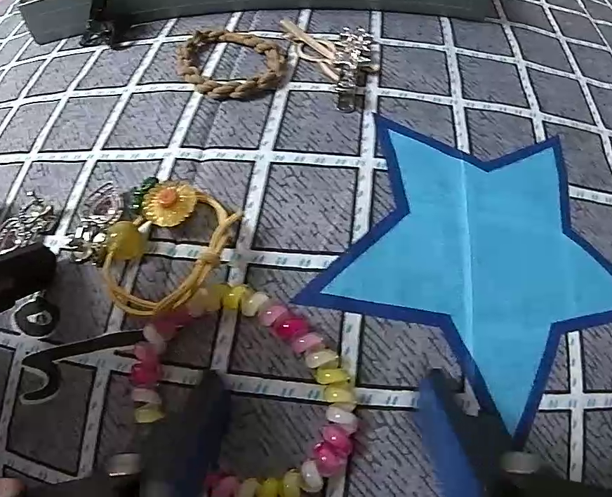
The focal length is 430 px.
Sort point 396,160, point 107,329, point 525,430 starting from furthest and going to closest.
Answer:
point 396,160 > point 107,329 > point 525,430

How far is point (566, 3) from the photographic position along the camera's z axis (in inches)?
9.49

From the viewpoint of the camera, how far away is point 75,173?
0.559 ft

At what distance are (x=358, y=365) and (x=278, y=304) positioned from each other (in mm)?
32

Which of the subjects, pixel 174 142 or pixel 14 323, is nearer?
pixel 14 323

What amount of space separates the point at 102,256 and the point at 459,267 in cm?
12.7

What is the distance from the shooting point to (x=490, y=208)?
15.4 centimetres

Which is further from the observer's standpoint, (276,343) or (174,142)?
(174,142)

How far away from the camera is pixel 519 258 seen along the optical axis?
14.3cm

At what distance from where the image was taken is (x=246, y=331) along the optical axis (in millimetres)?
134

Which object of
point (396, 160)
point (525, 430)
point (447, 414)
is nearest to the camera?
point (447, 414)

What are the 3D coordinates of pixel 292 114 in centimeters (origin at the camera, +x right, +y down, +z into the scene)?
(-0.6, -5.8, 17.9)

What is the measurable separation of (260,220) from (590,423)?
0.14 meters

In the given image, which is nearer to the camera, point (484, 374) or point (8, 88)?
point (484, 374)

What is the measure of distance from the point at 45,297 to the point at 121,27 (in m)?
0.17

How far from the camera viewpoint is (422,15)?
218 mm

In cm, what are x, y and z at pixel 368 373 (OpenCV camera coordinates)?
(1.9, 3.8, 12.7)

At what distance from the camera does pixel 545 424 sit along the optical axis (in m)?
0.12

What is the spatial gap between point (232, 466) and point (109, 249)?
0.08m

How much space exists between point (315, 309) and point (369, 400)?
3.4cm

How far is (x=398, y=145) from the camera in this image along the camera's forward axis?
0.17 meters

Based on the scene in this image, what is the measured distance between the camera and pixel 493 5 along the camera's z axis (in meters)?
0.23

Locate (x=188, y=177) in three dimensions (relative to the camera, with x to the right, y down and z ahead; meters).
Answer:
(-0.046, -0.028, 0.164)
